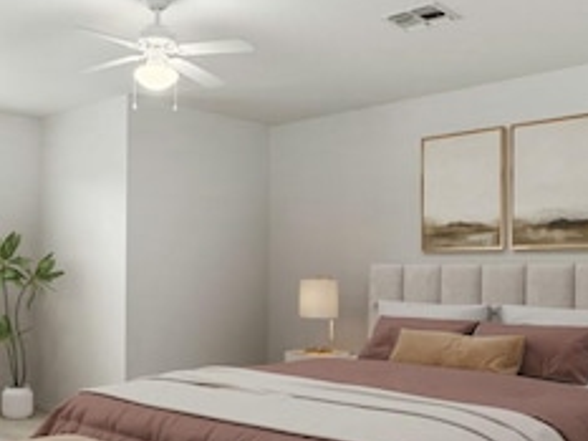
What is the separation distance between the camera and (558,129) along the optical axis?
519 cm

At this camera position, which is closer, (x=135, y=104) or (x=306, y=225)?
(x=135, y=104)

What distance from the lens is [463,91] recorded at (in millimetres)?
5670

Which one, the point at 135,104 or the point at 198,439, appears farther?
the point at 135,104

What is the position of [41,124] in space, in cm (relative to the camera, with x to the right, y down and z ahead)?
(-230, -86, 638)

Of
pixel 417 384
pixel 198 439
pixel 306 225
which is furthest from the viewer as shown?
pixel 306 225

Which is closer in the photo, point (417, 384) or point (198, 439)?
point (198, 439)

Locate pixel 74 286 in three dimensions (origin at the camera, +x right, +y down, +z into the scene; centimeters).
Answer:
(-187, 56, 589)

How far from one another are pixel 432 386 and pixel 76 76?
323 cm

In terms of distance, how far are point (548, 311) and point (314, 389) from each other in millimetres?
1969

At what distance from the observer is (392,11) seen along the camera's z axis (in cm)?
400

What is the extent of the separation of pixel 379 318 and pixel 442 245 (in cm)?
83

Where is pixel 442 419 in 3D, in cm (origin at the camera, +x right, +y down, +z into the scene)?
(56, 78, 286)

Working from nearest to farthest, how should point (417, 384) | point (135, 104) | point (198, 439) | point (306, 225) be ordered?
point (198, 439)
point (417, 384)
point (135, 104)
point (306, 225)

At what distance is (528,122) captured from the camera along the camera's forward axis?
209 inches

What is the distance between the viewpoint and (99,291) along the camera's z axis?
18.6 ft

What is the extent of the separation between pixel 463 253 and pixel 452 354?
1281 millimetres

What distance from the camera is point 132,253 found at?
18.1 ft

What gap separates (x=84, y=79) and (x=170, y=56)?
1.84m

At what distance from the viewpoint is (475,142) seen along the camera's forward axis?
5.53 meters

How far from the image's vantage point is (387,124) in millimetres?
6068

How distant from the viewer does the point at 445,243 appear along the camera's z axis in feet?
18.5

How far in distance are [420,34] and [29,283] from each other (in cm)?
368
